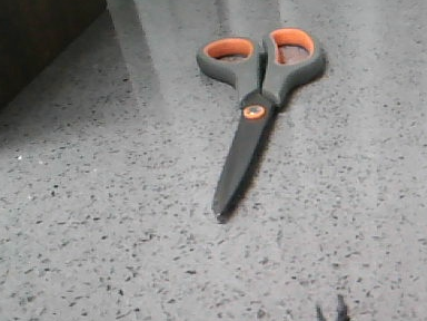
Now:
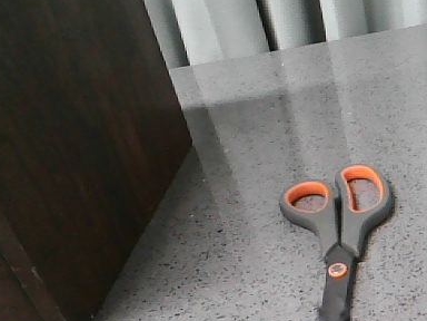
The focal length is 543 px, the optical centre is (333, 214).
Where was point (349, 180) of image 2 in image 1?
[279, 44]
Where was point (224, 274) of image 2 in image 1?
[123, 116]
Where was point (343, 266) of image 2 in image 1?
[260, 109]
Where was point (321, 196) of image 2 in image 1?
[246, 55]
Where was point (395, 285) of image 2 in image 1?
[316, 133]
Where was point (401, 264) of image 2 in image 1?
[326, 116]
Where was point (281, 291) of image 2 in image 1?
[188, 133]
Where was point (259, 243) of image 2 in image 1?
[170, 92]
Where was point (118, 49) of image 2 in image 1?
out of view
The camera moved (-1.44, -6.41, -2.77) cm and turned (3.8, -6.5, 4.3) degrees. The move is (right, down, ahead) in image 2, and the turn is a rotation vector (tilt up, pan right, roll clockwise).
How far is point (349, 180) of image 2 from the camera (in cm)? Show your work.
Match in image 1: (279, 44)
Lens distortion: small
Without the rotation = (279, 44) rotated by (-3.8, 6.5, -4.3) degrees = (330, 86)
Shift in y = 86 − 180 = -94 px
Pixels from centre = 86 − 214 = -128 px
Depth = (focal length × move down − pixels from centre × move ahead) ÷ shift = (543 × (-6.41) − (-128) × (-2.77)) ÷ (-94) = (-3480.63 − 354.56) ÷ (-94) = -3835.19 ÷ (-94) = 40.8 cm
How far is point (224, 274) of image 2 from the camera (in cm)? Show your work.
Match in image 1: (123, 116)
Lens distortion: small
Without the rotation = (123, 116) rotated by (-3.8, 6.5, -4.3) degrees = (188, 169)
Shift in y = 169 − 274 = -105 px
Pixels from centre = 169 − 214 = -45 px
Depth = (focal length × move down − pixels from centre × move ahead) ÷ shift = (543 × (-6.41) − (-45) × (-2.77)) ÷ (-105) = (-3480.63 − 124.65) ÷ (-105) = -3605.28 ÷ (-105) = 34.3 cm
